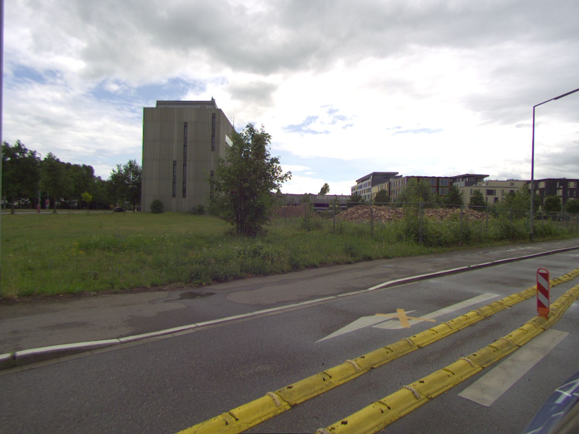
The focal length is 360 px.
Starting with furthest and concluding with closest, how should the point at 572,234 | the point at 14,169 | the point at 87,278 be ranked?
the point at 14,169 > the point at 572,234 > the point at 87,278

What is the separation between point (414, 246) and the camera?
45.2 ft

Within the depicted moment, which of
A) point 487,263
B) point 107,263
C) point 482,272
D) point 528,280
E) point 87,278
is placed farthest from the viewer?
point 487,263

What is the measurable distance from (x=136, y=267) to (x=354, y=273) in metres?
5.16

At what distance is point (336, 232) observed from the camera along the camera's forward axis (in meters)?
20.8

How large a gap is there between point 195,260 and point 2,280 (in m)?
3.89

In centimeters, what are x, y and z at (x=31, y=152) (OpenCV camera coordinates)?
(-3849, -931, 5227)

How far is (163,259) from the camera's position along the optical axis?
866 cm

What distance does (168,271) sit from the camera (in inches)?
297

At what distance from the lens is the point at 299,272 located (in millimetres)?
9011

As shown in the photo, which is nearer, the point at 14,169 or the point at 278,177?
the point at 278,177

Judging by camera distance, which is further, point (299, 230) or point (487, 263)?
point (299, 230)

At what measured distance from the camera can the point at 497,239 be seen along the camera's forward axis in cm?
2016

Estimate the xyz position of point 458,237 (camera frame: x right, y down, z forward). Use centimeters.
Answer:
(780, 90, 1685)

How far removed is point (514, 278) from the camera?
30.6ft

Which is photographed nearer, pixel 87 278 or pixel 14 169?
pixel 87 278

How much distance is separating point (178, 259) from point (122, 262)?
164 cm

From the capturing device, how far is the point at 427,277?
9.02 meters

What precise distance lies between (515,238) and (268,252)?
1851cm

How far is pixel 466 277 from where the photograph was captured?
919cm

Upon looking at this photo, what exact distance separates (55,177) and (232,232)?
57.0 meters

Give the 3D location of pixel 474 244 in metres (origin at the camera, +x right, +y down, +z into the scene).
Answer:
(9.04, 1.30, 17.85)

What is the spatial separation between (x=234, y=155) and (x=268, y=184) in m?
2.71
